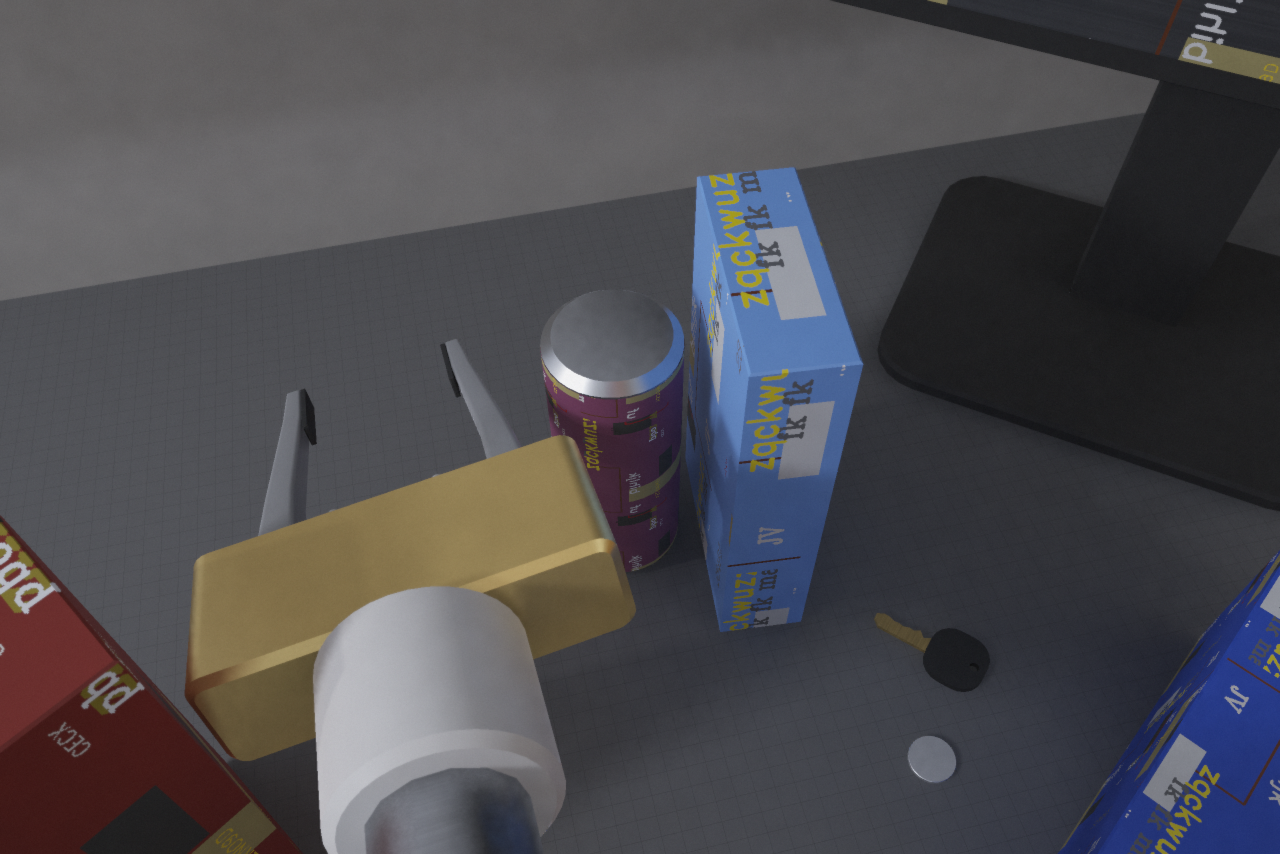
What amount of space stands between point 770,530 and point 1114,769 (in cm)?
16.9

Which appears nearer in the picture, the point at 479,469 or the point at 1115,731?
the point at 479,469

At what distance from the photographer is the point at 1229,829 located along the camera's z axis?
31.5cm

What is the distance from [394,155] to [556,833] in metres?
0.436

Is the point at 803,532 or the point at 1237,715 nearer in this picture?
the point at 1237,715

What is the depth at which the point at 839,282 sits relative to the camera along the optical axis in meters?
0.590

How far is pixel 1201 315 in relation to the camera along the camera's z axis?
1.834 feet

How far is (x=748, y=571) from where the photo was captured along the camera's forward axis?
42.3 cm

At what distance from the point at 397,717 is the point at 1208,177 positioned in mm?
434

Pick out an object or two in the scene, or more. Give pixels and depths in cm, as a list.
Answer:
- can (621,410): 38.3 cm
- box (764,393): 33.2 cm

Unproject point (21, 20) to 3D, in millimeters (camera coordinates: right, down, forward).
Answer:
(-322, -211, 555)

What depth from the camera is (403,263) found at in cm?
60.2

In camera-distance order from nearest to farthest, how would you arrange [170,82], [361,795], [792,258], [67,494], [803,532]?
1. [361,795]
2. [792,258]
3. [803,532]
4. [67,494]
5. [170,82]

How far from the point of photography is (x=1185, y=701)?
359 mm

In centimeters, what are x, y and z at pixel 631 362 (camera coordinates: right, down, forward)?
(-0.3, -2.3, 38.1)

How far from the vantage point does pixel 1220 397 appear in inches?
20.72

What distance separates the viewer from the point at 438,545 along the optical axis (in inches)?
12.19

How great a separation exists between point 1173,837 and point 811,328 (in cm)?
18.4
